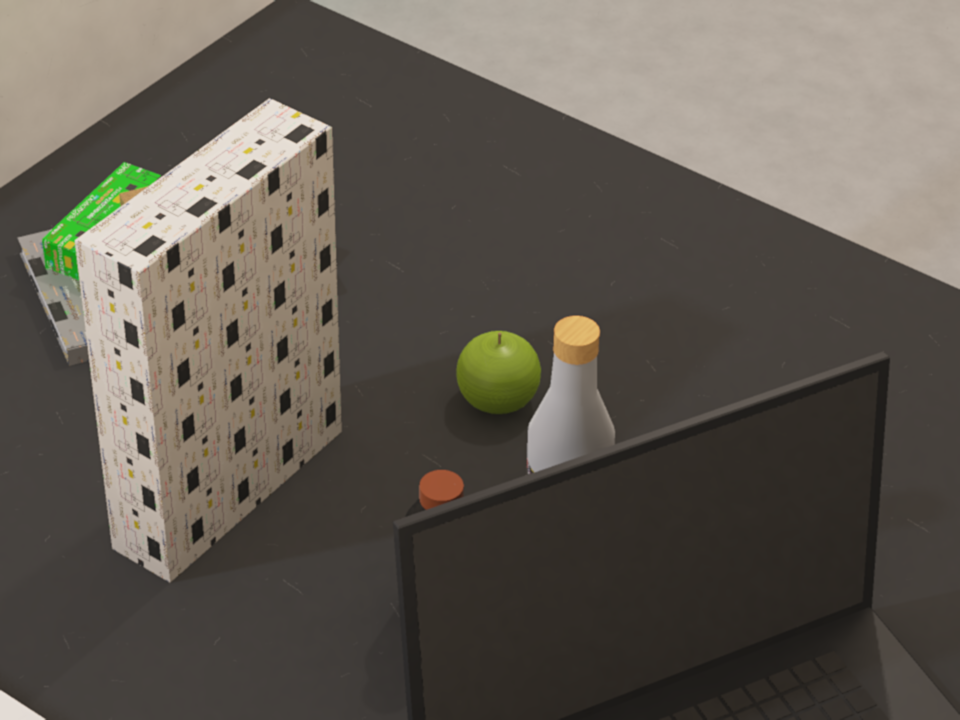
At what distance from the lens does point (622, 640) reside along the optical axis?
5.437 feet

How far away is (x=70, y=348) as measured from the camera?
1.95m

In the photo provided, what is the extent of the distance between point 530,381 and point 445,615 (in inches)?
14.24

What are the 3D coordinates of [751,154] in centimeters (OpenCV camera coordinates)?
(40.8, -30.9, 372.3)

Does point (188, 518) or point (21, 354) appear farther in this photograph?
point (21, 354)

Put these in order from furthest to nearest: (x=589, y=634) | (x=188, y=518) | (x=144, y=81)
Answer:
(x=144, y=81) → (x=188, y=518) → (x=589, y=634)

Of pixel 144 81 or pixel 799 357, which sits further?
pixel 144 81

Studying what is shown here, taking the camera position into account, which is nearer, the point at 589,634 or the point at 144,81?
the point at 589,634

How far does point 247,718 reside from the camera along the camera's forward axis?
1692mm

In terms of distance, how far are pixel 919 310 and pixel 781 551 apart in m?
0.41

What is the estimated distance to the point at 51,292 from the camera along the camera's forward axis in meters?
2.00

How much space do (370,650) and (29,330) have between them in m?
0.44

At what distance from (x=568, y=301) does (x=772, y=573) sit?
15.94 inches

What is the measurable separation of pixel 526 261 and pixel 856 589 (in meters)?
0.46

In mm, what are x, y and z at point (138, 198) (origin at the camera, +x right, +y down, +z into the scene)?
(-227, -108, 1647)

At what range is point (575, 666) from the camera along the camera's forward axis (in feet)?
5.41

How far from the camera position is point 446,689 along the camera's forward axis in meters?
1.60

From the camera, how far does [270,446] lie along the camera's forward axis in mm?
1823

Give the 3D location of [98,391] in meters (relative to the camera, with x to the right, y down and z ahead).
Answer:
(-0.262, 0.022, 1.700)

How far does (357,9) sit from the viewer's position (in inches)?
157.35

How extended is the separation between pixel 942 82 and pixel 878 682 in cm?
230.2

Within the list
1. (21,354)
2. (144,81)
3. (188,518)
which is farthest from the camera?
(144,81)

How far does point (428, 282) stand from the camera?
2.04m
